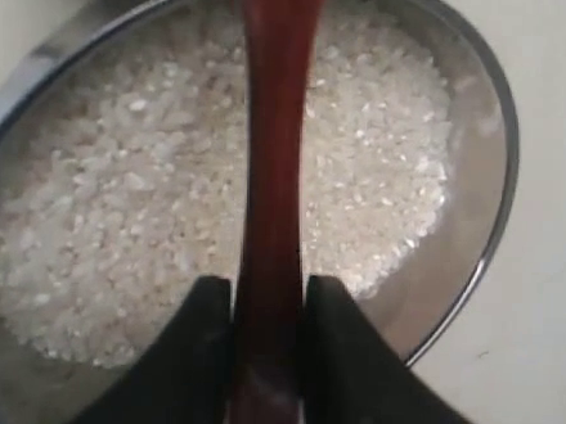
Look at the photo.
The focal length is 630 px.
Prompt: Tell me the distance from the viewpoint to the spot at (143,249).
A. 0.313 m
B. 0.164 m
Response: B

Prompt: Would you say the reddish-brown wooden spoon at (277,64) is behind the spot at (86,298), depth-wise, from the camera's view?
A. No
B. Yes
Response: A

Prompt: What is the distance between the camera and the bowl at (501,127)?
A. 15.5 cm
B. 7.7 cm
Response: A

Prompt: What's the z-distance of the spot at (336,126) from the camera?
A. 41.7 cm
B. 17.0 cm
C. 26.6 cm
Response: B

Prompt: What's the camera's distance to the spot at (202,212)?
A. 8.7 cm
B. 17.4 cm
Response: B

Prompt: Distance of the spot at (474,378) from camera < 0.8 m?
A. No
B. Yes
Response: B

